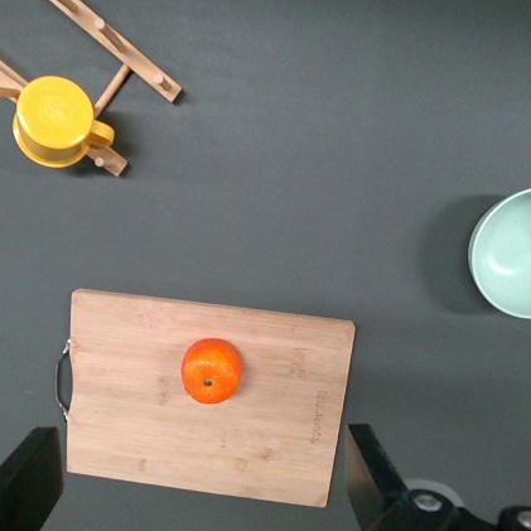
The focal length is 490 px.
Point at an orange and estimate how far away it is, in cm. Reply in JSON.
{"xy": [211, 371], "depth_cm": 51.6}
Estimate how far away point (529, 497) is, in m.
0.591
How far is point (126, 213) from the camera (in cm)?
56.3
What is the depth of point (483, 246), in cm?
52.5
